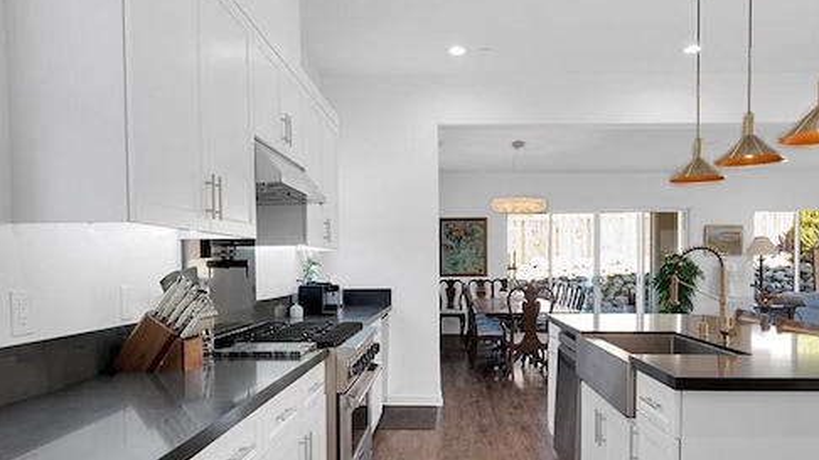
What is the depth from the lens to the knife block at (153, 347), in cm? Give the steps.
Edges: (116, 356), (205, 354)
Real size across the line of sight ~ 28.4 cm
Apparent size = sqrt((205 - 116)**2 + (356 - 354)**2) = 89 px
Focal length ~ 570 px
Distance from the camera = focal length * real size / apparent size = 570 * 28.4 / 89 = 181.9 cm
